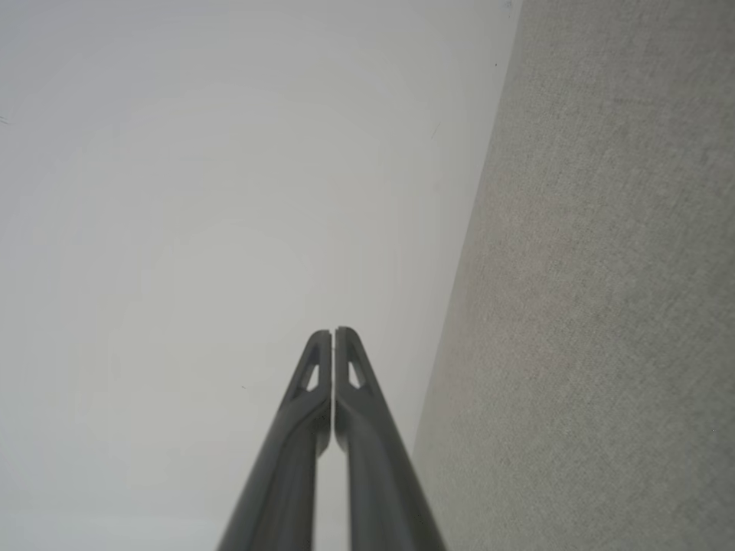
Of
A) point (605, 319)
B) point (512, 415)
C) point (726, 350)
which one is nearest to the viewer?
point (726, 350)

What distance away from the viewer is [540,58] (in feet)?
0.904

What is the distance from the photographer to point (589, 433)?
20.6 cm

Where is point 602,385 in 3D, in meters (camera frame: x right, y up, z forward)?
(0.116, -0.055, 0.199)

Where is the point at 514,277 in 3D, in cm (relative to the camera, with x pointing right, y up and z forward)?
(10.6, -0.1, 28.9)

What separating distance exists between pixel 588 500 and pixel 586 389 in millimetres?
57

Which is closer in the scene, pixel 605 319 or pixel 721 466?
pixel 721 466

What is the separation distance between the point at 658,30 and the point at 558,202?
94mm

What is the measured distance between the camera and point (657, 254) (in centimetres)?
17.0

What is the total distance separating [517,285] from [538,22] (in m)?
0.191

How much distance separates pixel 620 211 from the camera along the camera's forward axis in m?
0.191

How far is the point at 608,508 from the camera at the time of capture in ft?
0.628

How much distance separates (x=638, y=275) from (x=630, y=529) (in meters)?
0.115

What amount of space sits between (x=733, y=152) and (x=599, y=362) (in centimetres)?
10.7

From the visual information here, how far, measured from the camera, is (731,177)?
5.52 inches

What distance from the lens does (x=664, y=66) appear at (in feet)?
0.552

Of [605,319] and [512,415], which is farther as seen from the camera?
[512,415]

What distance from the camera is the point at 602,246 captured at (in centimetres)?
20.2

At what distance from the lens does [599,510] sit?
0.197m

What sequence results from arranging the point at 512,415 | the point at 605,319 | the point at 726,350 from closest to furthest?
the point at 726,350
the point at 605,319
the point at 512,415

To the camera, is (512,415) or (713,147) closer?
(713,147)

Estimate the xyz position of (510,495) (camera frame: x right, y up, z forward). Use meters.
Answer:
(0.102, -0.159, 0.282)

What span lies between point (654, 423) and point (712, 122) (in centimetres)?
12.1
